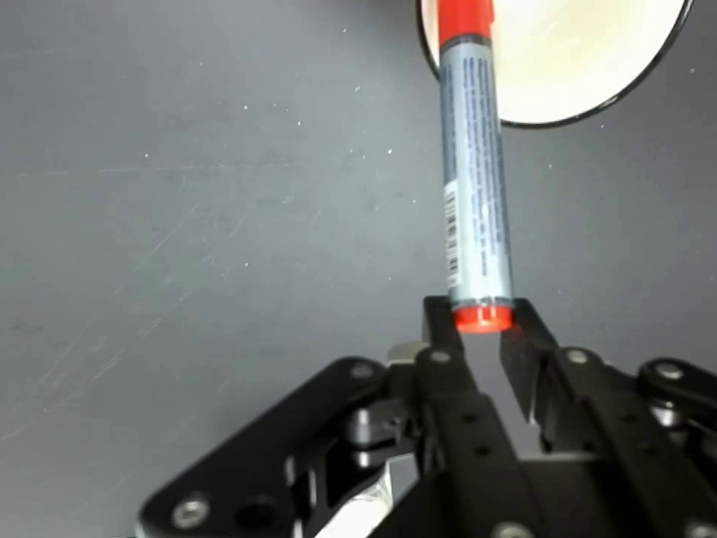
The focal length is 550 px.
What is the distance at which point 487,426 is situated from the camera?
9.4 cm

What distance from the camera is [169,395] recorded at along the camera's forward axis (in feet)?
1.46

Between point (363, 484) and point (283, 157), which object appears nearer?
point (363, 484)

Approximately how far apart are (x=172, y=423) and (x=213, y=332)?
0.11 meters

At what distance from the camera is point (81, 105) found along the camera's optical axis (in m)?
0.30

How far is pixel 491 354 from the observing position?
1.359 ft

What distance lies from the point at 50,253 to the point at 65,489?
0.27 m

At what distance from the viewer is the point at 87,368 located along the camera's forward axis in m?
0.42

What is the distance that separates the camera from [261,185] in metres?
0.33

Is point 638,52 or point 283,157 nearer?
point 638,52

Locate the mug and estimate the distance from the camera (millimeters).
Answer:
[573,66], 207 millimeters

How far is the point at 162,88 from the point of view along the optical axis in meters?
0.30

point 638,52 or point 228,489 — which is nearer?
point 228,489

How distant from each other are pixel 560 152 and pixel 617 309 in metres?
0.14

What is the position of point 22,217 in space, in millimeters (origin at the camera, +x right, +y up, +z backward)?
(-205, 32, -345)

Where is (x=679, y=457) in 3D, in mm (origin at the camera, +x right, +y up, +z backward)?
(51, -30, -85)

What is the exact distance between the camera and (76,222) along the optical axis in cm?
34.7

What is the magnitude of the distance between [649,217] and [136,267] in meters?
0.34
